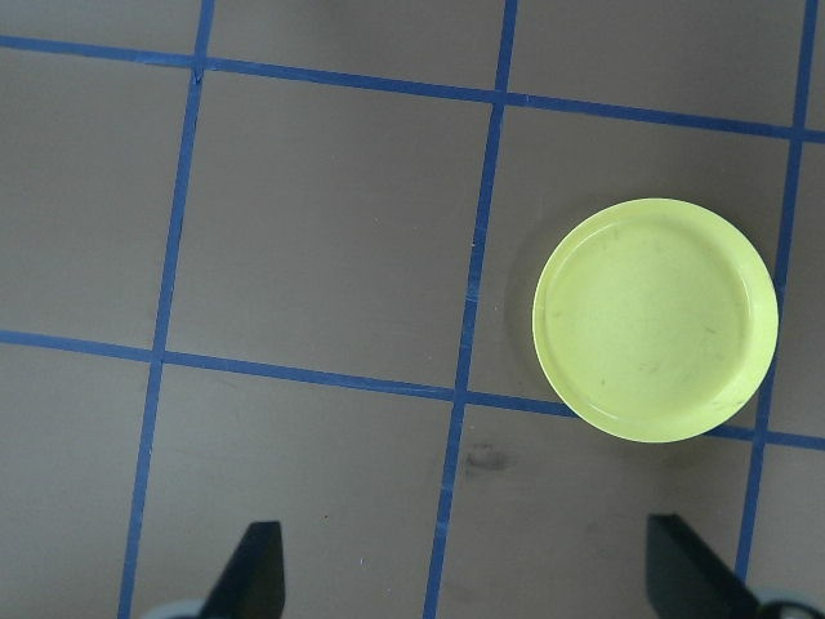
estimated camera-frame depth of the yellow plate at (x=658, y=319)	465 millimeters
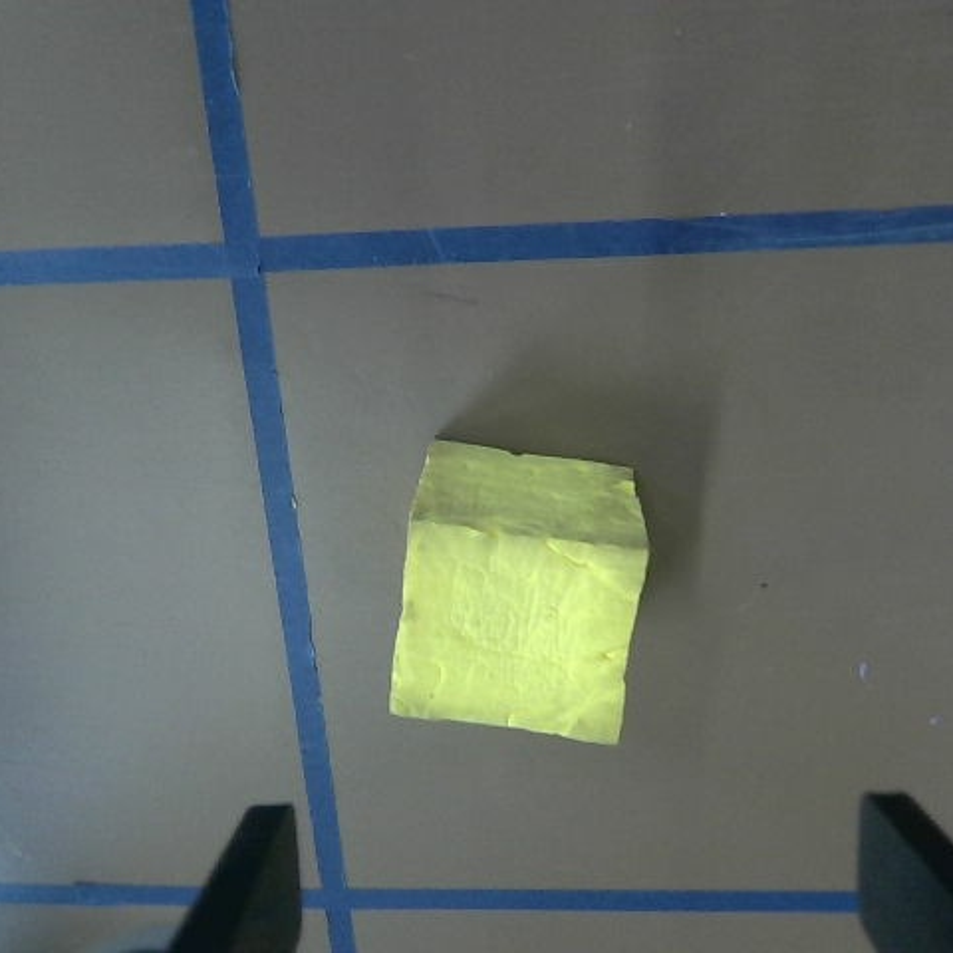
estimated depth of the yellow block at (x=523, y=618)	234 millimeters
